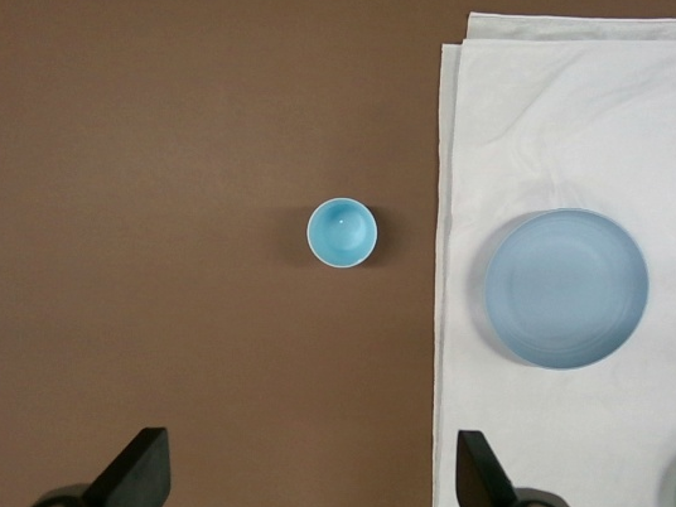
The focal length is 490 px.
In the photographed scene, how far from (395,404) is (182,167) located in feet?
1.346

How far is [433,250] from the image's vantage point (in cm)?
61.4

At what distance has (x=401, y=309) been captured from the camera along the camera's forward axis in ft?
2.043

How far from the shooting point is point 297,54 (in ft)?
1.982

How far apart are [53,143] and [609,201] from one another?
0.701m

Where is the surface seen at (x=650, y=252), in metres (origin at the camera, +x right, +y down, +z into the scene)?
(0.385, -0.001, 0.594)

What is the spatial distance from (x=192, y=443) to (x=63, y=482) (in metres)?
0.197

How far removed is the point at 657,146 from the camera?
58.4 cm

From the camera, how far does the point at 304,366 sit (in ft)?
2.086

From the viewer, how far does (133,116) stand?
2.043 ft

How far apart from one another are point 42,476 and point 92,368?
17.8 centimetres

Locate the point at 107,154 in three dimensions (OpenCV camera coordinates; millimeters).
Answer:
(-293, -126, 628)

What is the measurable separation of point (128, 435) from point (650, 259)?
2.353 ft

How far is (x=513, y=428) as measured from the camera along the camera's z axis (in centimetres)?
62.3

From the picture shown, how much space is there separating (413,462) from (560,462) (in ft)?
0.632

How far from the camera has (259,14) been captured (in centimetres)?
60.3

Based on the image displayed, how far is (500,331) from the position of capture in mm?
600

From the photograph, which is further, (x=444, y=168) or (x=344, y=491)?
(x=344, y=491)

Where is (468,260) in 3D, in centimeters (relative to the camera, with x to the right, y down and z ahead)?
(16.3, 0.9, 61.0)
